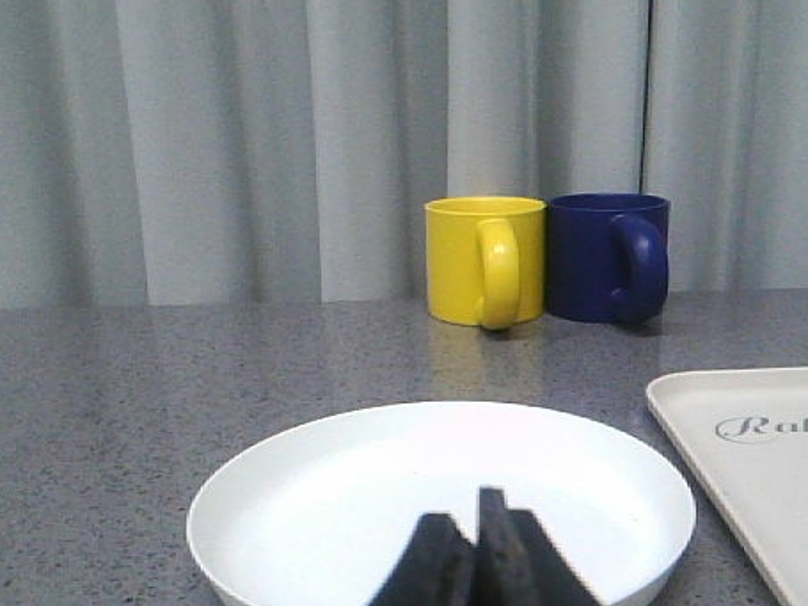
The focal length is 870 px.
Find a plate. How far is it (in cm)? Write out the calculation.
Position in the image: (299, 530)
Endpoints: (192, 549), (689, 491)
Span in pixels = sqrt((689 - 192)**2 + (549 - 491)**2) = 500 px
True span ~ 17.9 cm
Depth = focal length * true span / span in pixels = 870 * 17.9 / 500 = 31.1 cm
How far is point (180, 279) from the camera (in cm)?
69.6
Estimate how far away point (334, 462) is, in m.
0.389
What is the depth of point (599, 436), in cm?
38.0
